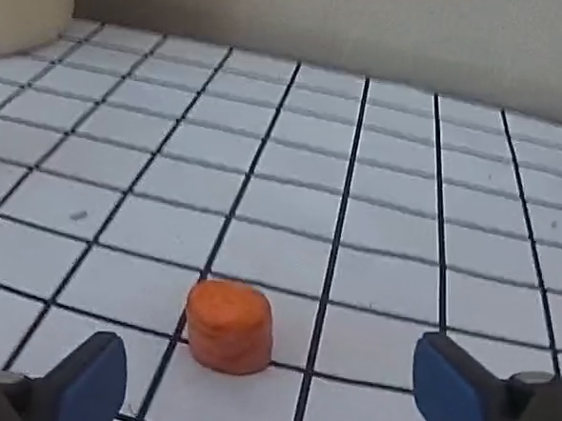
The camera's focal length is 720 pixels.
**Is the black grid less or more of a hazard to an arm working on the left side of the view than to one on the right?**
More

**Where, left or right, would the black grid be in a left-right mirrored copy of the picture?**
Right

